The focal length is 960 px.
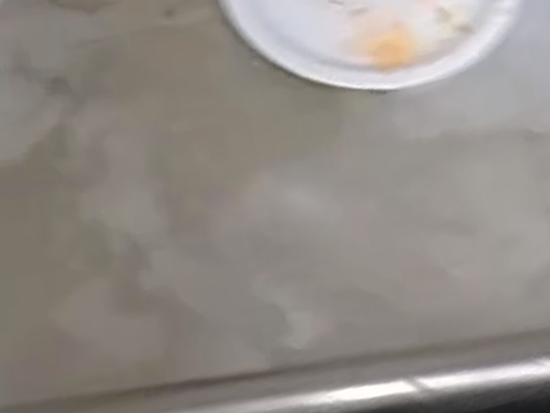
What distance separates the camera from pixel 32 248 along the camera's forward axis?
650mm

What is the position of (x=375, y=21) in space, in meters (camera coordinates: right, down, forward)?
(0.077, -0.141, 0.721)

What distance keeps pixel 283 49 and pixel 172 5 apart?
99 millimetres

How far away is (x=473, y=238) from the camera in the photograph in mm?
636

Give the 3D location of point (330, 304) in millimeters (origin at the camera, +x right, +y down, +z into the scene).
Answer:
(37, 63, 629)

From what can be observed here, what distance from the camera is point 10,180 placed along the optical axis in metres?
0.675

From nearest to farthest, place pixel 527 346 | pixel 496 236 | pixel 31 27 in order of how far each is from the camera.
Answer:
pixel 527 346, pixel 496 236, pixel 31 27

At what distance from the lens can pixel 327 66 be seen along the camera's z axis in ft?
2.309

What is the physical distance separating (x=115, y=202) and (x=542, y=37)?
0.335 m

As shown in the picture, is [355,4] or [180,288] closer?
[180,288]

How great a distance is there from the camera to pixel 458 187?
65.1 cm

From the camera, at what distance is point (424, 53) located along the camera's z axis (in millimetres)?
710

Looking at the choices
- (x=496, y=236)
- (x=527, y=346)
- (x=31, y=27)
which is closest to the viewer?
(x=527, y=346)

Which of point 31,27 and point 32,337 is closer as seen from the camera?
point 32,337

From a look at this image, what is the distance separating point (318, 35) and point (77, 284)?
252 mm

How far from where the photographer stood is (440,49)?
2.337ft

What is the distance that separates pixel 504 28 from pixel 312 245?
0.745 ft

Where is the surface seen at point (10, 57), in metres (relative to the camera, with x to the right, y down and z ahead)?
(-0.195, -0.111, 0.717)

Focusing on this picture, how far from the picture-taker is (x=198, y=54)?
0.717 meters

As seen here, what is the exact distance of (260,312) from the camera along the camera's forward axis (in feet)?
2.079

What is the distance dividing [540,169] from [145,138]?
28.0 cm

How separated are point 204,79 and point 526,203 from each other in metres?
0.248

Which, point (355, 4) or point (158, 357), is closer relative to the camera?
point (158, 357)
